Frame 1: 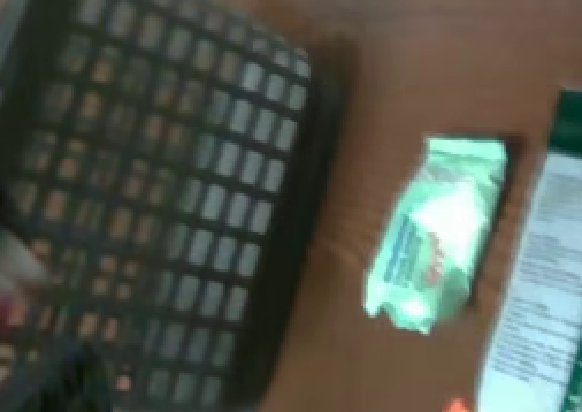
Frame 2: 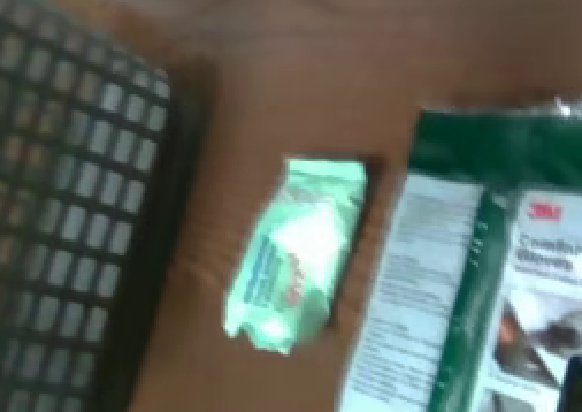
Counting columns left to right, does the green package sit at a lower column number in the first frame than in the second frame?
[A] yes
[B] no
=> [B]
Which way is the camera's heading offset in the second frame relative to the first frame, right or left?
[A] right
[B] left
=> [A]
